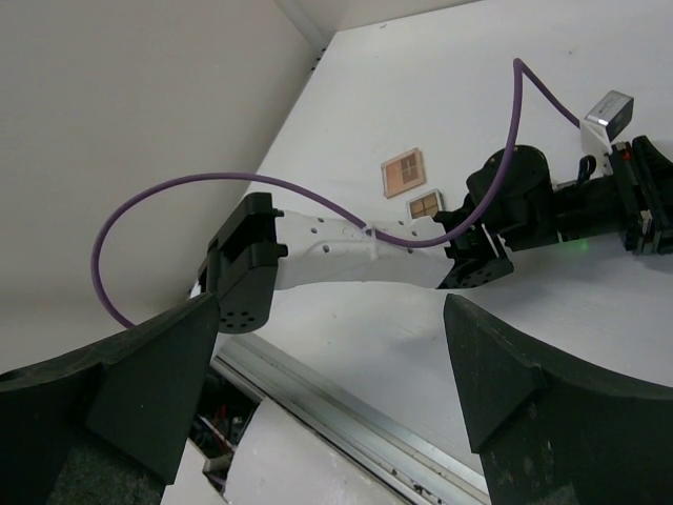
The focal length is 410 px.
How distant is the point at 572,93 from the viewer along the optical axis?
0.540 m

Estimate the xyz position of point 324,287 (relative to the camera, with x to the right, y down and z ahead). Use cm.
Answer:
(-3.4, 6.0, 65.2)

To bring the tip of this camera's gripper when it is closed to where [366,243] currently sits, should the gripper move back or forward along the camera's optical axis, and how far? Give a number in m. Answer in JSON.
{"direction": "forward", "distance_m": 0.222}

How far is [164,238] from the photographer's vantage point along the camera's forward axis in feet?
2.831

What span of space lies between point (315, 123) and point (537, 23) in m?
0.437

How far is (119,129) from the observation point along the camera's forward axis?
30.20 inches

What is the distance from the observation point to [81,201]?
0.747 meters

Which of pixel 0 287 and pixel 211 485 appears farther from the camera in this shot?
pixel 0 287

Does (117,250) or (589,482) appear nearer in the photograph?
(589,482)

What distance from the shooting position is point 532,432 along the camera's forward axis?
0.078 metres

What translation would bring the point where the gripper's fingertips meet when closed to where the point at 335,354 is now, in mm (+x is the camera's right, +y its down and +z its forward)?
(-8, 129, 435)

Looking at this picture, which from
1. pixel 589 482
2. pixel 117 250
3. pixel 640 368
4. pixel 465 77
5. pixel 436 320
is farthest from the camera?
pixel 117 250

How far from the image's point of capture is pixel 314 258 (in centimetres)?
35.3

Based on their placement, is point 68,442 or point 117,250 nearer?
point 68,442

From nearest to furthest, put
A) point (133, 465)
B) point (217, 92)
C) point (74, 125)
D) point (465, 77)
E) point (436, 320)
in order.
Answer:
point (133, 465) → point (436, 320) → point (465, 77) → point (74, 125) → point (217, 92)

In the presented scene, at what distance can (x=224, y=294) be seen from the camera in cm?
36.5

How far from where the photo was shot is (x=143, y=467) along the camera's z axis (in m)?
0.095

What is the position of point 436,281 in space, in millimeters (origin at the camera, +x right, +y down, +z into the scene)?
(92, 32, 419)

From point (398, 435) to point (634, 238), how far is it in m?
0.325

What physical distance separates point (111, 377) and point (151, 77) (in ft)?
2.816

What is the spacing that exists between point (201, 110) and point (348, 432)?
2.295 feet

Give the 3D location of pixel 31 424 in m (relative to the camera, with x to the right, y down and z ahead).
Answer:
(-0.047, 0.026, 0.061)

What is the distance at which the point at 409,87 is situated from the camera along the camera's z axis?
29.03 inches

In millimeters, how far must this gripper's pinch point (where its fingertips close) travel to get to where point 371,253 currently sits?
224

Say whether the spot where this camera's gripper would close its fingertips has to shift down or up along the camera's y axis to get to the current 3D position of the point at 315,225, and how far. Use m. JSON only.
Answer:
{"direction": "up", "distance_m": 0.041}

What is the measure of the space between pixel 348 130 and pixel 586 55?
15.70 inches

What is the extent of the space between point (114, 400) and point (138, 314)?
2.849 ft
